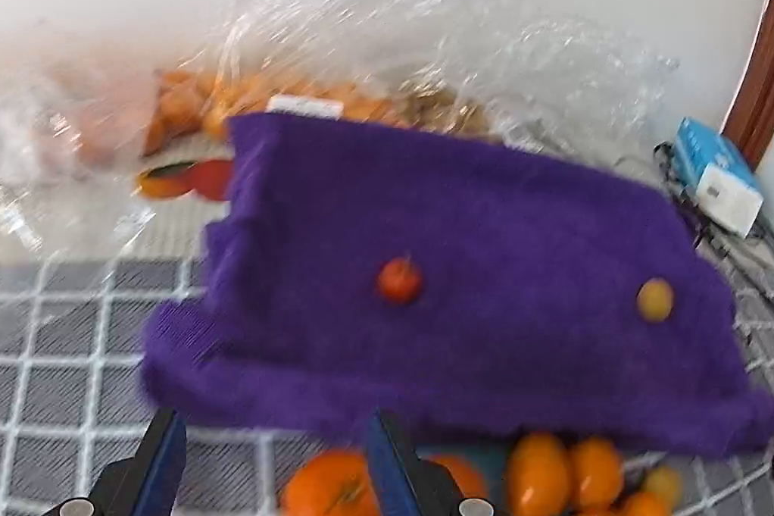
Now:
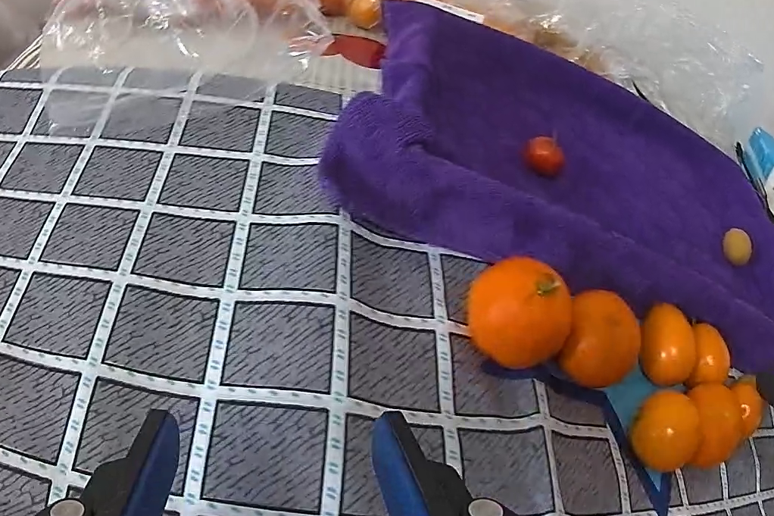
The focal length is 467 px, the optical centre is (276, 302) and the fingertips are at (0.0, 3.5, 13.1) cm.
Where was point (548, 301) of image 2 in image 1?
[348, 511]
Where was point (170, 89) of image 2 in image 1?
[21, 290]
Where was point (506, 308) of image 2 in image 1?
out of view
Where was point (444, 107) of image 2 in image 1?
[285, 250]
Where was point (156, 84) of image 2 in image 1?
[10, 285]
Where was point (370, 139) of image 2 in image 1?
[175, 354]
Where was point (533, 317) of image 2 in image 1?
out of view
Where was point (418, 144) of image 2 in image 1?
[219, 352]
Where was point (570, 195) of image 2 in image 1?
[435, 314]
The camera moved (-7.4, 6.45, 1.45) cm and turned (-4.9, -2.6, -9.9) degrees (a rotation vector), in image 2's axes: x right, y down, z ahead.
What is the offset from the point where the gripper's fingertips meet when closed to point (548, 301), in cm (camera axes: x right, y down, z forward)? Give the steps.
Same point in image 1: (348, 511)
Lens distortion: too large to triangulate
Depth by eye ≈ 14.5 cm
Right of the camera ≈ 9.6 cm
Down from the camera ≈ 0.0 cm
From the fingertips = (right, down, depth) - fingertips = (9.6, 0.0, 14.5) - (0.0, 3.5, 13.1) = (9.6, -3.5, 1.4) cm
Between the fingers? no
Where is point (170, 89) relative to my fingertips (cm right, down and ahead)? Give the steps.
Same point in image 1: (21, 290)
Lens distortion: too large to triangulate
Depth by eye ≈ 23.2 cm
Right of the camera ≈ -5.8 cm
Down from the camera ≈ -11.7 cm
From the fingertips = (right, down, depth) - fingertips = (-5.8, -11.7, 23.2) - (0.0, 3.5, 13.1) = (-5.8, -15.2, 10.1) cm
Between the fingers? no
